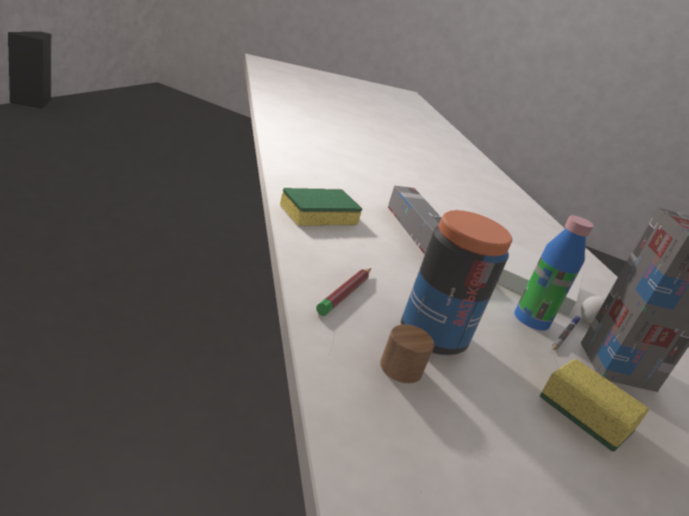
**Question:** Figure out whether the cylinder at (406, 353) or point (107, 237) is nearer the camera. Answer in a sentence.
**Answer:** I'd say the cylinder at (406, 353).

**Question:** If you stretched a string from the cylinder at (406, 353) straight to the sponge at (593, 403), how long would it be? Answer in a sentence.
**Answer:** I'd say 19.9 cm.

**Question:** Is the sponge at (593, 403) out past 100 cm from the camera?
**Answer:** Nope

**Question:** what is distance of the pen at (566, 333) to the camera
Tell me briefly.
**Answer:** Around 73.7 cm.

